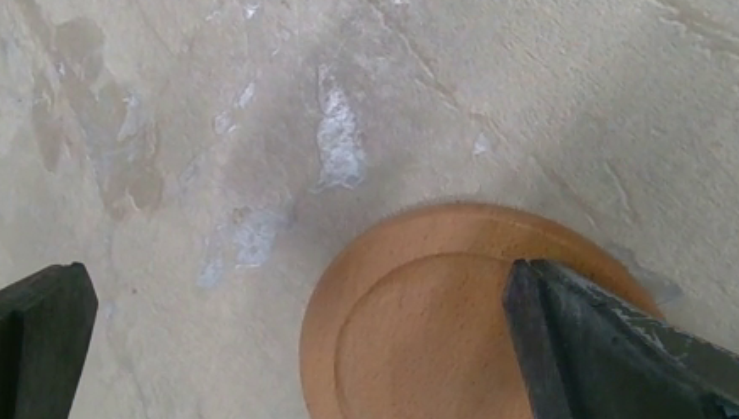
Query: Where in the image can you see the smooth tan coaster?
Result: (427, 389)
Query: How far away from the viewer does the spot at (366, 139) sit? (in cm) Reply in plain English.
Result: 17.0 cm from the camera.
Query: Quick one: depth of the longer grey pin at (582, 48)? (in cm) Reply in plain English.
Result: This image doesn't seem to have a longer grey pin in it.
